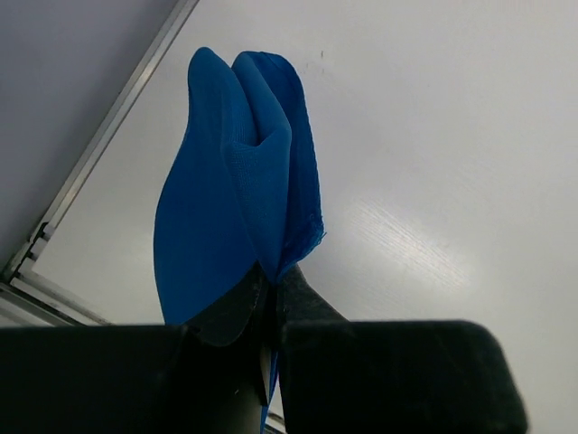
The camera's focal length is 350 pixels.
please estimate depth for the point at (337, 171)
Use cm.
44.2 centimetres
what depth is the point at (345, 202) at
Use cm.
44.7 centimetres
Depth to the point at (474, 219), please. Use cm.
46.7 centimetres
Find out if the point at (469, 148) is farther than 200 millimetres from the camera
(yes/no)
yes
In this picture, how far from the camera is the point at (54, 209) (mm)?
418 millimetres
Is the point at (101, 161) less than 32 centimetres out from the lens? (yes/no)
no
